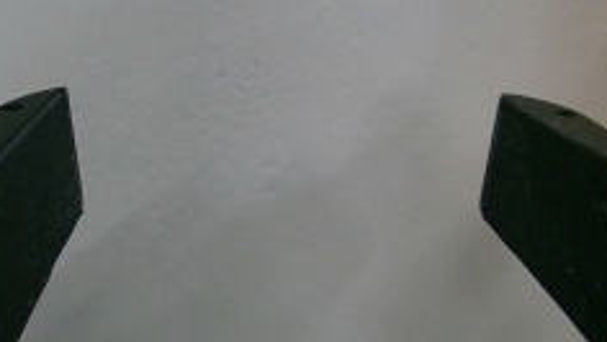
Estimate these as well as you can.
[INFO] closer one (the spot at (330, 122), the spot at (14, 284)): the spot at (14, 284)
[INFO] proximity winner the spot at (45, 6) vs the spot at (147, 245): the spot at (147, 245)
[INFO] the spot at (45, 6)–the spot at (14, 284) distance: 9.4 cm
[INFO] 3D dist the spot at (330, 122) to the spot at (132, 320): 6.5 cm
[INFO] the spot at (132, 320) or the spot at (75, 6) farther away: the spot at (75, 6)
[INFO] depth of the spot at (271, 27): 14.7 cm
